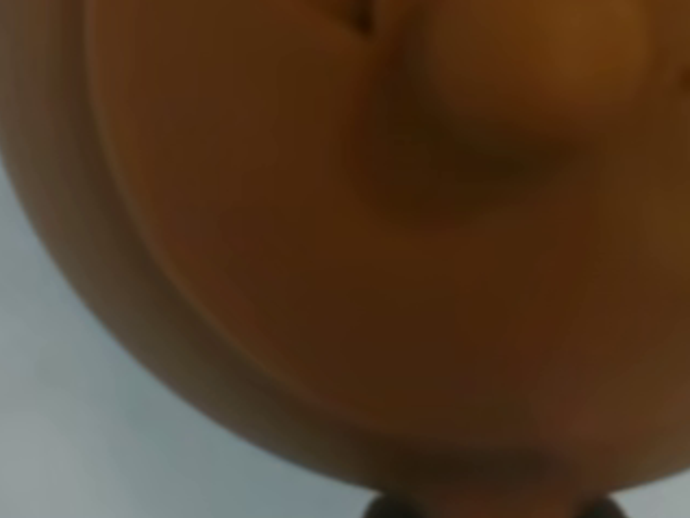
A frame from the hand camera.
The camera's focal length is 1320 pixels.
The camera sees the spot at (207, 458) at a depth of 244 millimetres.
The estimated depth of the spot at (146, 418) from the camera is 242 millimetres.
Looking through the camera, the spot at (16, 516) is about 256 millimetres away.
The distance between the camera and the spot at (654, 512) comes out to 230 millimetres.
